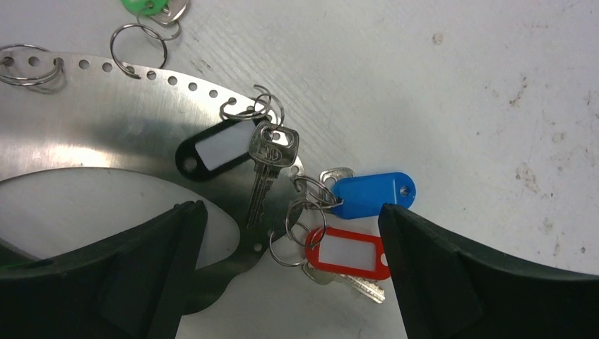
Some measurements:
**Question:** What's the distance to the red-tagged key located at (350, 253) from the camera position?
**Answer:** ~0.156 m

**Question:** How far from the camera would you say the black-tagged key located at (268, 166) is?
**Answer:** ~0.153 m

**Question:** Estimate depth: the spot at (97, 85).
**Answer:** ~0.138 m

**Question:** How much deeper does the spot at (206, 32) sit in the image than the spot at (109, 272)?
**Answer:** ~0.070 m

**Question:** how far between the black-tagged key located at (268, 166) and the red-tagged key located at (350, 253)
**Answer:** ~0.060 m

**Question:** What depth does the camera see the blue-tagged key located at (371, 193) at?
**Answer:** ~0.162 m

